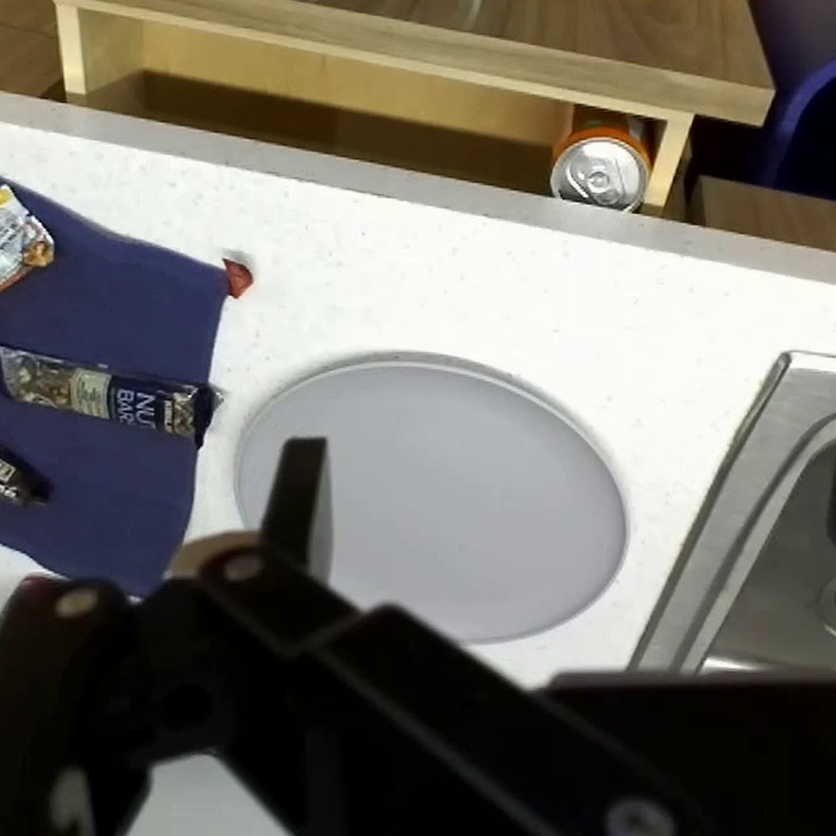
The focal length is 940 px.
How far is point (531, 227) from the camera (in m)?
0.501
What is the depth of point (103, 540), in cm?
72.2
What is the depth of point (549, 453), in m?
0.581
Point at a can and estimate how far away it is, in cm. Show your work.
Location: (599, 157)
Endpoints: (554, 149), (649, 168)
Size in pixels = √((649 − 554)² + (168 − 149)²) = 97 px
Physical size ≈ 5.4 cm
Depth = focal length × physical size / size in pixels = 940 × 5.4 / 97 = 52.3 cm
